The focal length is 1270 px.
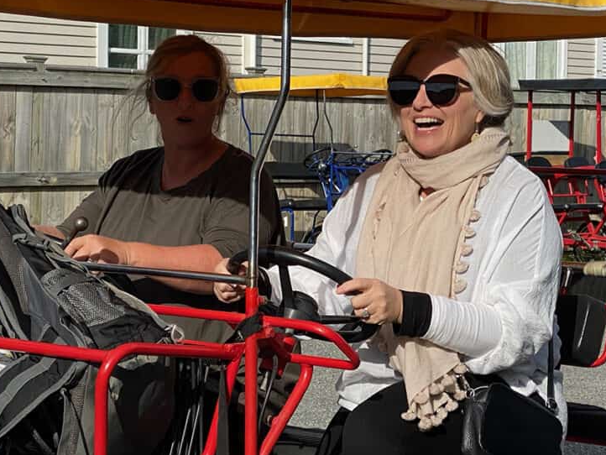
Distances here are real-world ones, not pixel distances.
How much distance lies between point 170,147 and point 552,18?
58.3 inches

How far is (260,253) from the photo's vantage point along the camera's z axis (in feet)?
10.6

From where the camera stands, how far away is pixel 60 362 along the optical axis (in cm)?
286

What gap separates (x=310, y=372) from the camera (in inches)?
122

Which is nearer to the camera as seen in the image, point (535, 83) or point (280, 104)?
point (280, 104)

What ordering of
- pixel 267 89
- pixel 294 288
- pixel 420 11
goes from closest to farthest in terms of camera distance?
pixel 294 288 → pixel 420 11 → pixel 267 89

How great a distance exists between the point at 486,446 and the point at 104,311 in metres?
0.98

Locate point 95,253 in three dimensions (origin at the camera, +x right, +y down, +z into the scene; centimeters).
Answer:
(-59, 7, 363)

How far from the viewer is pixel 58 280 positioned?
3032mm

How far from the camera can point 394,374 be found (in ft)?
11.2

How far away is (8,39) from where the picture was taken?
16.5 meters

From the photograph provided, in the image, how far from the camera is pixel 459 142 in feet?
11.4

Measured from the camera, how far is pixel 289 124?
15.3m

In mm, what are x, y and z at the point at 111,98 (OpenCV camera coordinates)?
(-1896, -1275, 12667)

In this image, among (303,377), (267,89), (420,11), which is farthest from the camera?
(267,89)

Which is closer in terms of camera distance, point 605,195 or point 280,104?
point 280,104

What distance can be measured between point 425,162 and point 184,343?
2.97ft

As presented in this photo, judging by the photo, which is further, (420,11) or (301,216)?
(301,216)

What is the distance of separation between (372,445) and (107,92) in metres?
9.90

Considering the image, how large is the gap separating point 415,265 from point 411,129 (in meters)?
0.42

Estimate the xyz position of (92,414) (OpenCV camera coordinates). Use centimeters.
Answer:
(-46, 41, 281)

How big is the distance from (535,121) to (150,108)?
523 inches

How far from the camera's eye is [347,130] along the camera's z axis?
15404 millimetres
